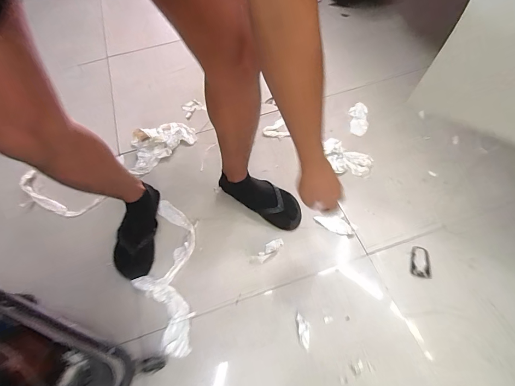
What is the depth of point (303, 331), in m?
0.716
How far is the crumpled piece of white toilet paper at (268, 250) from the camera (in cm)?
83.6
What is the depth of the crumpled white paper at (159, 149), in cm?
105.5
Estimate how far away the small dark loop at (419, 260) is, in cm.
79.9
